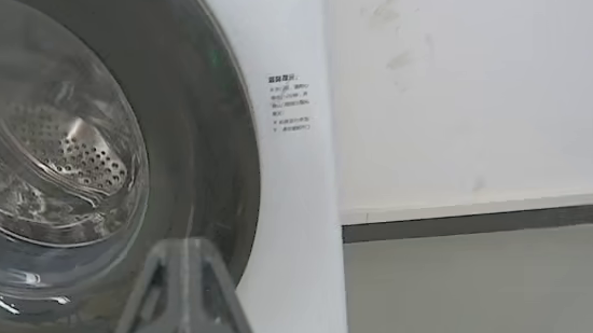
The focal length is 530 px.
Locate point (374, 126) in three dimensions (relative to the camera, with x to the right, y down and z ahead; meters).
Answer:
(0.139, -0.073, 1.080)

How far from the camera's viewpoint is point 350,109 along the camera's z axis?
1068mm

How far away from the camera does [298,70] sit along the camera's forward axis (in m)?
0.424

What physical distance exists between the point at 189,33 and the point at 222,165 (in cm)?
10.0

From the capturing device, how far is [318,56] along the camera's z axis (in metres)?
0.420

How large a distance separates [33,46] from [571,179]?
100.9cm

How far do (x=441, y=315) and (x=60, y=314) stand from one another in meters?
0.659

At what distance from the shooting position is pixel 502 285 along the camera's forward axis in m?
1.005

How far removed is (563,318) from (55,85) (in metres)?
0.836

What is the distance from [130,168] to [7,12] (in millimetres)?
177

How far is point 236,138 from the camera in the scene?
0.398m

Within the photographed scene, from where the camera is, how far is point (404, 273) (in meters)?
1.064

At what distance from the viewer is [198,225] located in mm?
438

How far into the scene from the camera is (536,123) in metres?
1.085

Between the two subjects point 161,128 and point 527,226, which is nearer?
point 161,128

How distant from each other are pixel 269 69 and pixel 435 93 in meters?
0.691

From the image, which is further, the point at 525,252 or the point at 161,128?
the point at 525,252

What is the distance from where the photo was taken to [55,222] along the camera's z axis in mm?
542

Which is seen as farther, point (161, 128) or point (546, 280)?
point (546, 280)

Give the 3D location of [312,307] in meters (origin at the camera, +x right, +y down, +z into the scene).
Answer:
(0.014, 0.134, 0.513)

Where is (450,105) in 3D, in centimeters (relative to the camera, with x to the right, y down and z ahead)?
(26.7, -10.8, 106.8)
